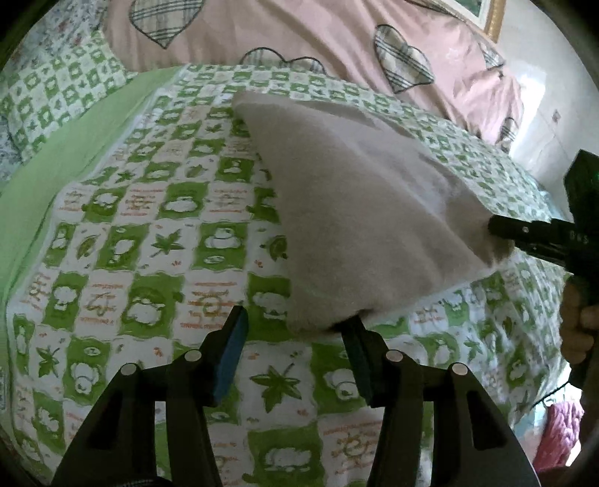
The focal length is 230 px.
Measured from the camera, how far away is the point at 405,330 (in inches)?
5.81

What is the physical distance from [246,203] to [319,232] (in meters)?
0.088

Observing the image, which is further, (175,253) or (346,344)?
(175,253)

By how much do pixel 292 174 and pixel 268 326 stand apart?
10.2cm

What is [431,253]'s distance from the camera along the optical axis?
131mm

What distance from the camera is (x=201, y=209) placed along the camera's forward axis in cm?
17.6

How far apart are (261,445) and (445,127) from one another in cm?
73.0

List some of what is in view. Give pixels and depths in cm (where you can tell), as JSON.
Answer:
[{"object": "beige fleece garment", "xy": [359, 209], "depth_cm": 13.4}, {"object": "green-and-white patterned bedspread", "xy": [149, 244], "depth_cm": 14.6}, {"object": "plain green sheet strip", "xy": [49, 165]}]

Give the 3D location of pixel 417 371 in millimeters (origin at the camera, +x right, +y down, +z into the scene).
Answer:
(42, 40, 64)

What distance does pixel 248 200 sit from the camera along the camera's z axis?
0.193m

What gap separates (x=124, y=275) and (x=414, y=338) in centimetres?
20.8

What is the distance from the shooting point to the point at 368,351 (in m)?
0.080

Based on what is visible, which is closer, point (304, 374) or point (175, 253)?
point (304, 374)

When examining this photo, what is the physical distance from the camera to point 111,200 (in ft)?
0.519

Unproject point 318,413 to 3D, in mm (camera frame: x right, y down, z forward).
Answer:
(13, 86, 103)

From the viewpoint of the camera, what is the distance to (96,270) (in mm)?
121

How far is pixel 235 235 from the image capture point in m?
0.167

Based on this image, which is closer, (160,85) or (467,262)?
(467,262)
